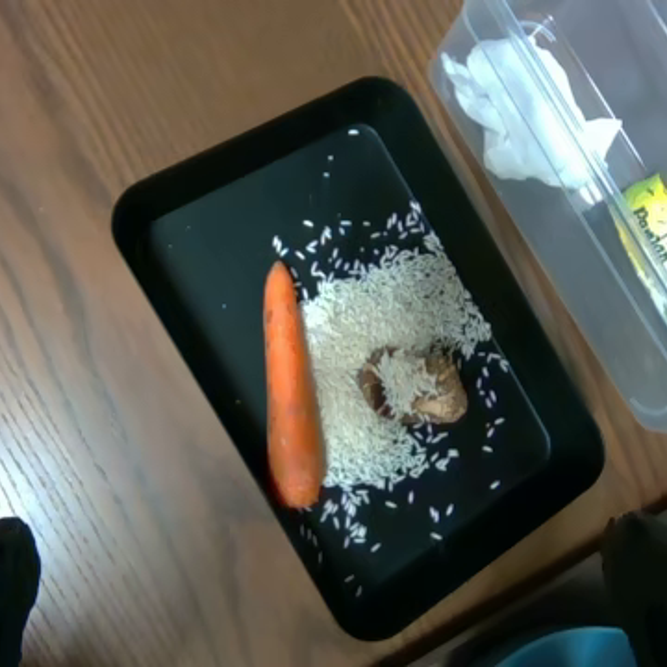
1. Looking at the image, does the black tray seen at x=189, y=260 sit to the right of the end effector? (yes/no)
No.
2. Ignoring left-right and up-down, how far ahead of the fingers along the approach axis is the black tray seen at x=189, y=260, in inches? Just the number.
10
